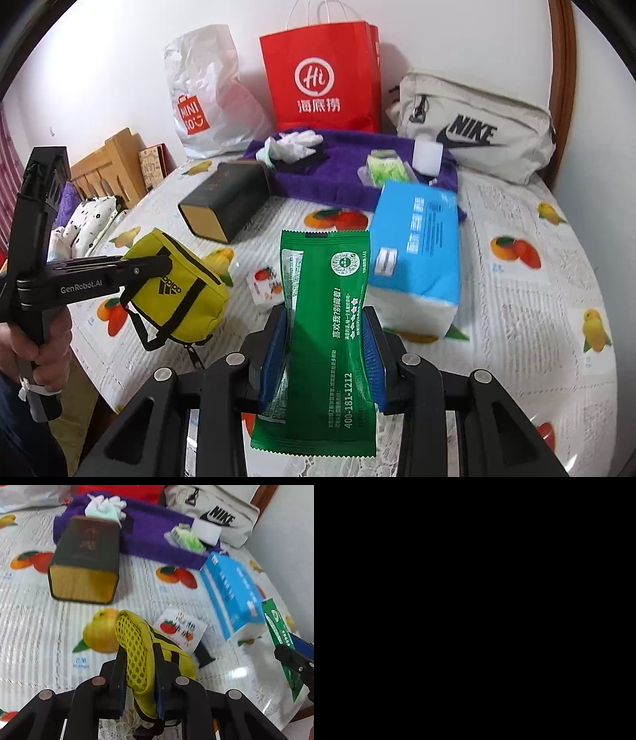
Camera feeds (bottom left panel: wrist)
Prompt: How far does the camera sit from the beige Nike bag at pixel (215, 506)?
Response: Depth: 0.432 m.

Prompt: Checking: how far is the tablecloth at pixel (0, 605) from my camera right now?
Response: Its depth is about 0.155 m.

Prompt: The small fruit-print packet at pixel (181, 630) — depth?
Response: Maybe 0.232 m.

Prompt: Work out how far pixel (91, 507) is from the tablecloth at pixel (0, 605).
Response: ~0.236 m

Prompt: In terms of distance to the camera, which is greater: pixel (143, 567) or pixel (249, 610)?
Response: The farther one is pixel (143, 567).

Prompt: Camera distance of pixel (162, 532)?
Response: About 0.385 m from the camera.

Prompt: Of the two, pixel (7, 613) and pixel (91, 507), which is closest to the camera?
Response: Closer: pixel (7, 613)

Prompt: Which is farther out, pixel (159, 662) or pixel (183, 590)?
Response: That's pixel (183, 590).

